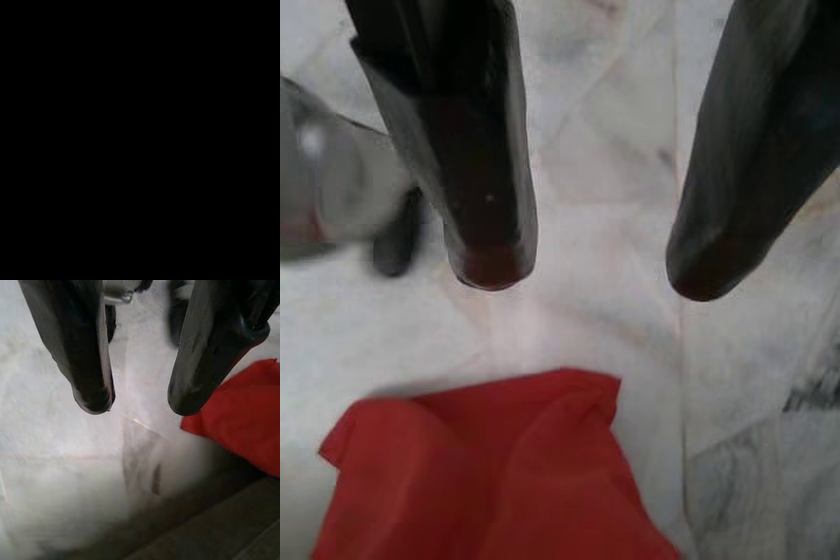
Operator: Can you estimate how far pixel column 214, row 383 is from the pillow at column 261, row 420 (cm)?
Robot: 48.1
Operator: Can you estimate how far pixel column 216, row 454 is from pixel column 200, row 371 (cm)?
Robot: 76.9
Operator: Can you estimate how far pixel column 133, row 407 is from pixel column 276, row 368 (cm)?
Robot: 43.0
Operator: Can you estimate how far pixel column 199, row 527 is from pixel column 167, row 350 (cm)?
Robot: 46.6
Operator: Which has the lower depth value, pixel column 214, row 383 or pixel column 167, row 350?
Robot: pixel column 214, row 383
